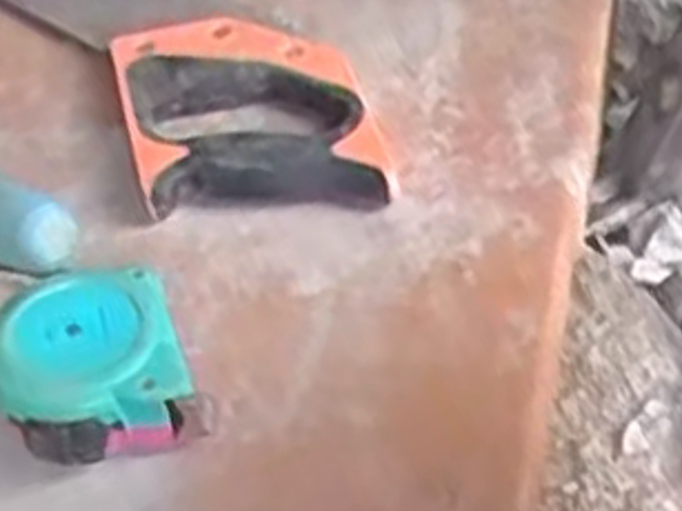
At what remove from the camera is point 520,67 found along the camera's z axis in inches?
28.28

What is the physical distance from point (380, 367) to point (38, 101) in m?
0.247

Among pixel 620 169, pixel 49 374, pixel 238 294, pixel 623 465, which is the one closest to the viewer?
pixel 49 374

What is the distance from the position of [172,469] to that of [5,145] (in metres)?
0.224

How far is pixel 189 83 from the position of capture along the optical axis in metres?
0.696

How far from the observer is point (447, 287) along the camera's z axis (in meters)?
0.621

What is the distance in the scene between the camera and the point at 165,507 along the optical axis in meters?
0.544

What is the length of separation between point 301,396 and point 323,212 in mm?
99

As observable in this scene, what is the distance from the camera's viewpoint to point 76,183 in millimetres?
684

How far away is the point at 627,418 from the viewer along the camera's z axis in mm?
708

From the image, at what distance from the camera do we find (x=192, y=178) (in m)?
0.659

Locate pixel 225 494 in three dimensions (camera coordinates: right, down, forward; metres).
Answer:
(-0.044, 0.091, 0.547)

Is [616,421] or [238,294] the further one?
[616,421]

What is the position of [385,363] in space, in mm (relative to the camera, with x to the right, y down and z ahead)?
(18, 44, 588)

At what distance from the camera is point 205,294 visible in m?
0.633

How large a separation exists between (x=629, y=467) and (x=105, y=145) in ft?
0.982

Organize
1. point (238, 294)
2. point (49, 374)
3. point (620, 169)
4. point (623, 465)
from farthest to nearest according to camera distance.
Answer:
point (620, 169) > point (623, 465) > point (238, 294) > point (49, 374)

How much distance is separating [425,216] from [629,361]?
0.505 feet

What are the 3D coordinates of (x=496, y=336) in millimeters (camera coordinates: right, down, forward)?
(65, 34, 601)

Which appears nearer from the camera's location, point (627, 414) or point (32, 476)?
point (32, 476)

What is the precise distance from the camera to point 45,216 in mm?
537

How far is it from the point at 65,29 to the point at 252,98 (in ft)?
0.420

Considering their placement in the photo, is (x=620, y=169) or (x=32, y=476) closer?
(x=32, y=476)
